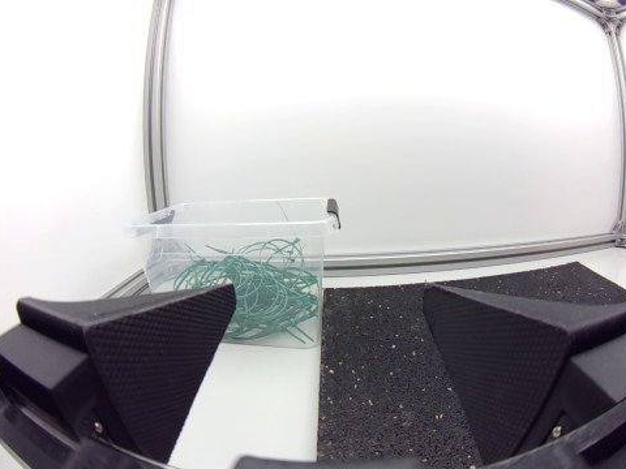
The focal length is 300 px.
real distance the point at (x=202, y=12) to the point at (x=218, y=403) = 75cm
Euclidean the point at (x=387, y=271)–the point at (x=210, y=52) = 62cm
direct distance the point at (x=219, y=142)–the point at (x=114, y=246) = 31cm
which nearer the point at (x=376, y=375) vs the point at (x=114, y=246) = the point at (x=376, y=375)
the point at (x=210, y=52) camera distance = 54cm
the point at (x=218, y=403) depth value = 27cm
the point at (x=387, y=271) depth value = 60cm
